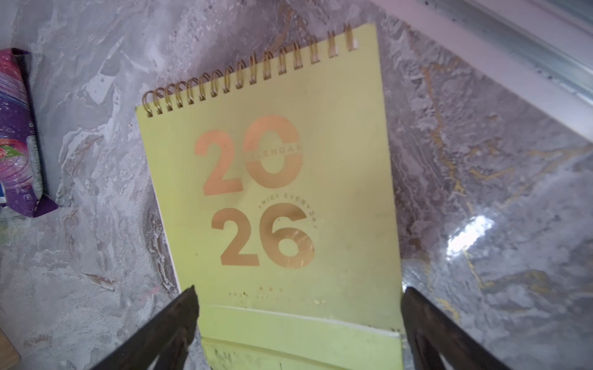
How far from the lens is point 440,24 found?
0.295 ft

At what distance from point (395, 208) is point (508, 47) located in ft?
0.250

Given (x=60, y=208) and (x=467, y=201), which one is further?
(x=60, y=208)

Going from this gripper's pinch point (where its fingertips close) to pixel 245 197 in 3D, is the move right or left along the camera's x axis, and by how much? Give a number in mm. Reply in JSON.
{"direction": "left", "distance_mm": 31}

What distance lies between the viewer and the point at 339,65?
0.308 ft

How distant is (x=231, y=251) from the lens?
0.134 meters

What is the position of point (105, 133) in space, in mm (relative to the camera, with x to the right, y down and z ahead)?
(-165, -38, 179)

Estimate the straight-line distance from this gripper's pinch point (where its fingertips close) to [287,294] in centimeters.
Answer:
3.5

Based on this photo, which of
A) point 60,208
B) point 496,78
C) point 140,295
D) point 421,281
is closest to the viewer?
point 496,78

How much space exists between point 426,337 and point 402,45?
11.2 centimetres

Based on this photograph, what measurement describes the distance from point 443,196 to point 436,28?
71 mm

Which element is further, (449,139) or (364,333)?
(364,333)

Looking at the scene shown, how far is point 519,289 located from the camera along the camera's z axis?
9.6cm

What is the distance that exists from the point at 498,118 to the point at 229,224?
0.144 m

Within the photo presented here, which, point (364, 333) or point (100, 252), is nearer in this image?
point (364, 333)

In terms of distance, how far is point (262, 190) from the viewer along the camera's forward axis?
11.9cm

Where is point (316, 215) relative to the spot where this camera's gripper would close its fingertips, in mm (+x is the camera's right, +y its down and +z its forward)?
(10, -34, 16)

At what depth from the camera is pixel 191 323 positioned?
9.2cm

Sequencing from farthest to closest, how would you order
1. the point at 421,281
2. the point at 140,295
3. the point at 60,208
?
1. the point at 60,208
2. the point at 140,295
3. the point at 421,281

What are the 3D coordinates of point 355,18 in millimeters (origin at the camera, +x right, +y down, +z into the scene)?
(28, -73, 100)

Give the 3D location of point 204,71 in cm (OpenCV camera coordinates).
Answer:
(-5.9, -6.6, 13.4)

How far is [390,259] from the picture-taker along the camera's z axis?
10.2 cm

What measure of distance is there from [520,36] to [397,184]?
0.072 m

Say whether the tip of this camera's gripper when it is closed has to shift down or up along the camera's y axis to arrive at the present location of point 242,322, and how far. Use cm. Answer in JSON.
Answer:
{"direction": "down", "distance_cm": 4.4}

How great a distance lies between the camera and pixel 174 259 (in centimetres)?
15.2

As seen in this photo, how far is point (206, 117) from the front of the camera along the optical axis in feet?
0.404
